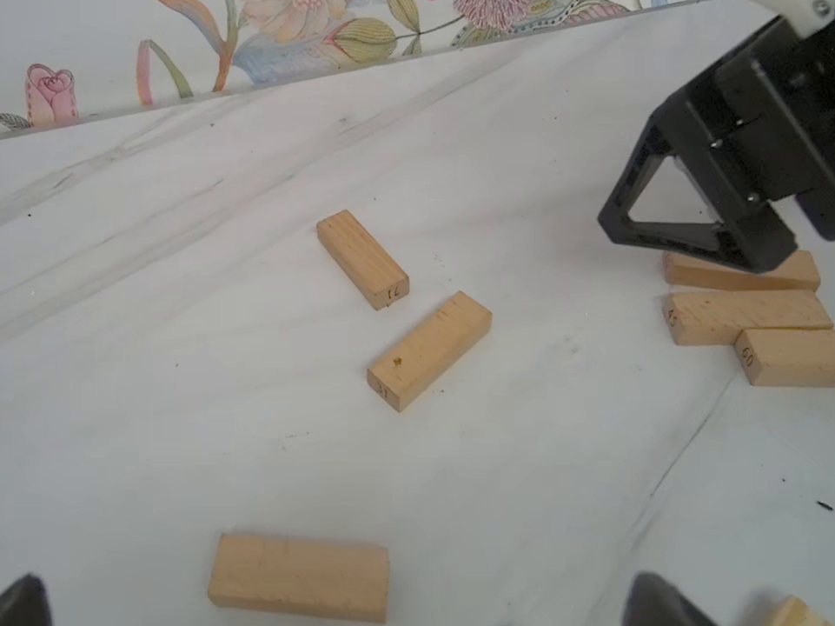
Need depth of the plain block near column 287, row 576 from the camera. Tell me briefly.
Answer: The range from the camera to the plain block near column 287, row 576 is 0.247 metres.
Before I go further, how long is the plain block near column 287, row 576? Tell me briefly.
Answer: At its longest, the plain block near column 287, row 576 measures roughly 0.074 metres.
